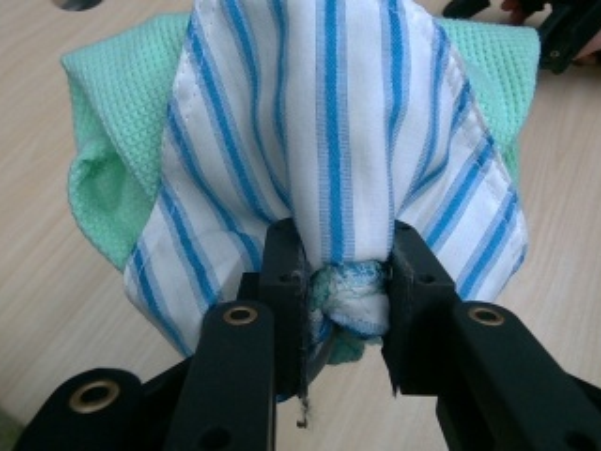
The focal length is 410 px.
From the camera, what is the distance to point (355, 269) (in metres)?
0.09

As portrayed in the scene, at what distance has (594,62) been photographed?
1.249ft

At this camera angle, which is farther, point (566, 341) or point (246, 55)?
point (566, 341)

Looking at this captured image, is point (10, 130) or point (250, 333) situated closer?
point (250, 333)

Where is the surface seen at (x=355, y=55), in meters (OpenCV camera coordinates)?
(0.012, -0.036, 0.087)

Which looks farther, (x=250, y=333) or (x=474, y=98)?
(x=474, y=98)

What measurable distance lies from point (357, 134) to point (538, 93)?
0.36 meters

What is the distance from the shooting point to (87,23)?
36.0cm

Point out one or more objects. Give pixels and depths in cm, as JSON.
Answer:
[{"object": "mint green waffle cloth", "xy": [115, 121], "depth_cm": 11.6}]

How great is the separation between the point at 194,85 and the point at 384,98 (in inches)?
2.01

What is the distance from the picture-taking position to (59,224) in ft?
0.91

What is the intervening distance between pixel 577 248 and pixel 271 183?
0.29 m

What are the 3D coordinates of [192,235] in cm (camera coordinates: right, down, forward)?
(-2.9, 0.3, 11.1)

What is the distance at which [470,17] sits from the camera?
0.40 metres

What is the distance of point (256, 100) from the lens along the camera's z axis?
0.10m

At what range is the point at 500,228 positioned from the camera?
0.10 meters

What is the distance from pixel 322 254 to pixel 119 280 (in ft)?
0.70

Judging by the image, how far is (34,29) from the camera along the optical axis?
0.35 m
